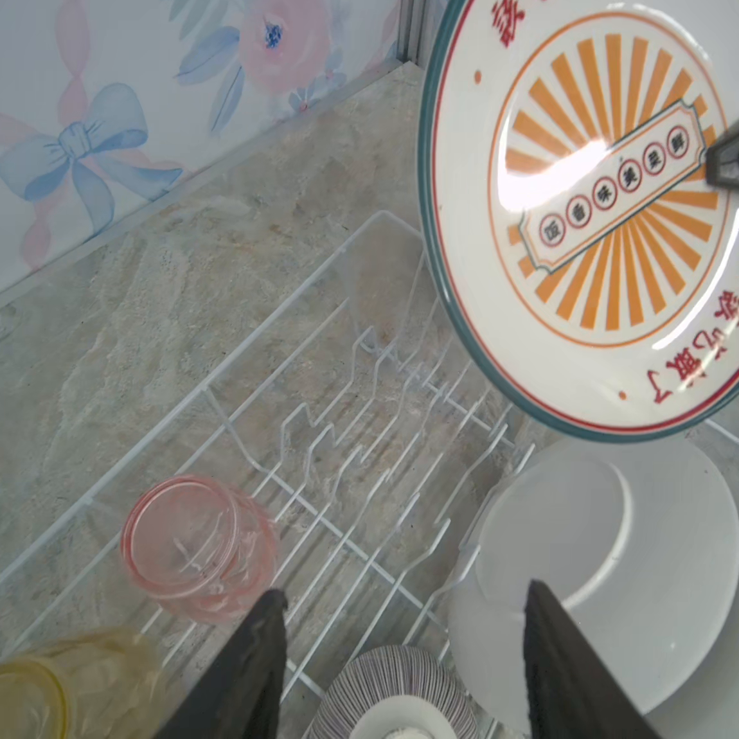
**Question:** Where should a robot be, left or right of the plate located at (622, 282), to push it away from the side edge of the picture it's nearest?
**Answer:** Right.

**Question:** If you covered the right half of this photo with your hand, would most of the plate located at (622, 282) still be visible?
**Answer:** No.

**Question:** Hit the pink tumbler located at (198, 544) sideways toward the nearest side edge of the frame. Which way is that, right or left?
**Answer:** Left.

